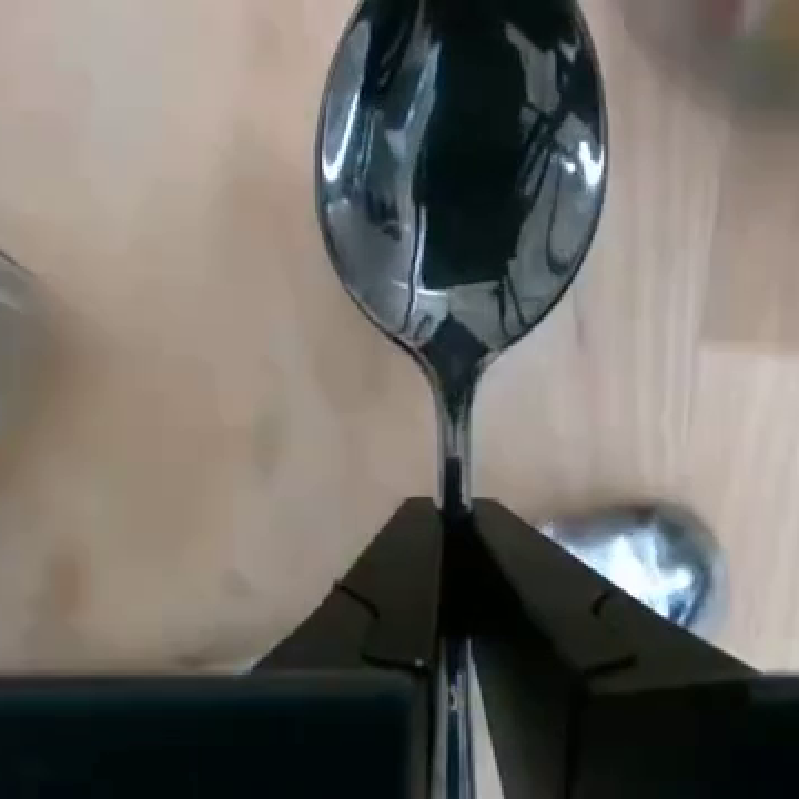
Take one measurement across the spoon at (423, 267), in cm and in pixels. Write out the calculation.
Real size: about 3.4 cm
Edge pixels: (336, 267), (578, 267)
Apparent size = 578 - 336 = 242 px
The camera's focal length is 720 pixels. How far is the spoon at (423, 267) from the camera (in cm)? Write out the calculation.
Distance = focal length * real size / apparent size = 720 * 3.4 / 242 = 10.1 cm
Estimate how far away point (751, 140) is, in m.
0.14
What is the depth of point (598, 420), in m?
0.14
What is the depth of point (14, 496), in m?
0.13
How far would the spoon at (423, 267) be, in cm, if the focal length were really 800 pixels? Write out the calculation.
Distance = focal length * real size / apparent size = 800 * 3.4 / 242 = 11.2 cm
